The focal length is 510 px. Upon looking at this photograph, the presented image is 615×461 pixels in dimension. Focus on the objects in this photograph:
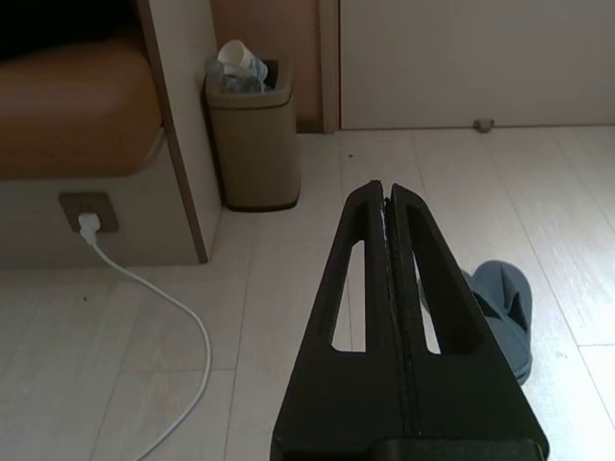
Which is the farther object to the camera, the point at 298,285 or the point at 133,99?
the point at 298,285

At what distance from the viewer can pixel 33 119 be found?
0.695 meters

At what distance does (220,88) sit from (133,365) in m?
0.531

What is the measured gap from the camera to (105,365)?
882mm

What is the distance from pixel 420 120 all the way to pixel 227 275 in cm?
69.5

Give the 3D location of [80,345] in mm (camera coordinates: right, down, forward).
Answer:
(-397, 202, 915)

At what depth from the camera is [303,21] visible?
1180mm

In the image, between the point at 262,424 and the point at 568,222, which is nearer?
the point at 262,424

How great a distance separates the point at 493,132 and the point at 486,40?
0.255 meters

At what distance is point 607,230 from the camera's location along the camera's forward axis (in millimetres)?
1055

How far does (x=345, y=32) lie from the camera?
1203mm

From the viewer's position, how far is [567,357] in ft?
2.744

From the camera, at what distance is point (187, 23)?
0.924m

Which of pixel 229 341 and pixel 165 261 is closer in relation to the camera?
pixel 229 341

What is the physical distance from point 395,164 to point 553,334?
0.570 meters

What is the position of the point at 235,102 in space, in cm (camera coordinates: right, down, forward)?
(-13.5, -24.7, 97.9)

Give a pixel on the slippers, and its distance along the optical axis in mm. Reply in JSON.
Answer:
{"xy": [506, 309], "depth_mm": 878}

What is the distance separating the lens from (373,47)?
1224 mm
